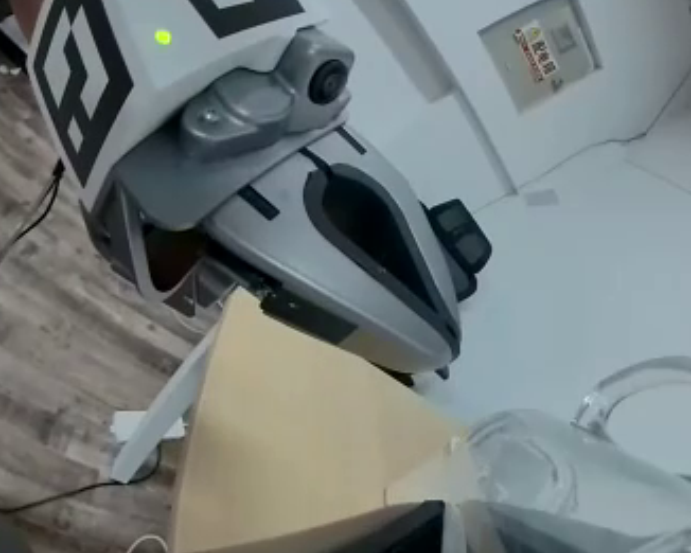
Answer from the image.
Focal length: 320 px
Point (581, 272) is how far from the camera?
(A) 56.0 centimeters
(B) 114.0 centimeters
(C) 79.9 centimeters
(B) 114.0 centimeters
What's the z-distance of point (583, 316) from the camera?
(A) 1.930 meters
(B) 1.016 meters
(B) 1.016 meters
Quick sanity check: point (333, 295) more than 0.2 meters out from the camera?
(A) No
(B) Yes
(A) No
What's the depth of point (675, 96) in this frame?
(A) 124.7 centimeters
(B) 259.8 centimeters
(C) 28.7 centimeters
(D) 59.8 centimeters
(A) 124.7 centimeters
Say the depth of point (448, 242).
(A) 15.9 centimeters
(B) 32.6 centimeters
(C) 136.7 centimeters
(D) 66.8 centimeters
(C) 136.7 centimeters
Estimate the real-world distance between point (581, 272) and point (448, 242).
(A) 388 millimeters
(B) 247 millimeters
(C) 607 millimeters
(C) 607 millimeters
